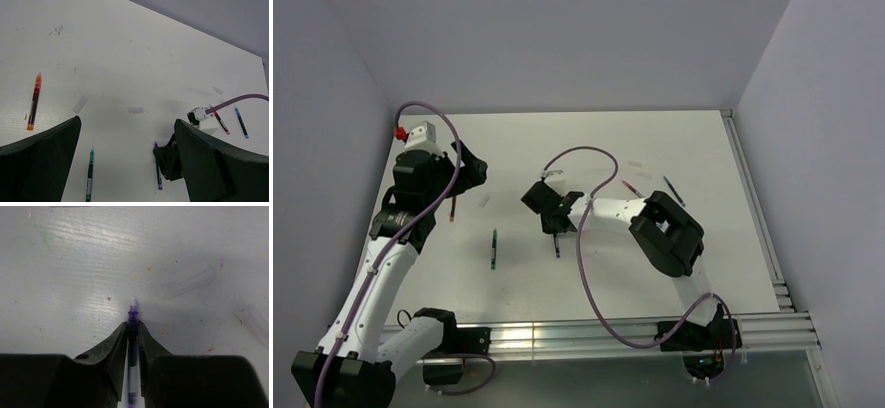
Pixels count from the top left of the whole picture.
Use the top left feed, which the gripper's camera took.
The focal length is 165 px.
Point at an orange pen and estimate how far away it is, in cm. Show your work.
Location: (34, 102)
Opposite edges: (29, 130), (40, 72)
Size in the image = √((40 − 29)² + (130 − 72)²) = 59 px
Physical size ≈ 12.4 cm
Depth = focal length × physical size ÷ size in the image = 165 × 12.4 ÷ 59 = 34.7 cm
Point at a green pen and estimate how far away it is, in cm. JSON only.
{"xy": [89, 174], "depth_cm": 34.5}
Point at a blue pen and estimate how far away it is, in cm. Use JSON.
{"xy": [241, 122], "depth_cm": 59.0}
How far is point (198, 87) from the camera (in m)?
0.55
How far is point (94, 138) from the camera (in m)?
0.37
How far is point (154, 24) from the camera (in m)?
0.53
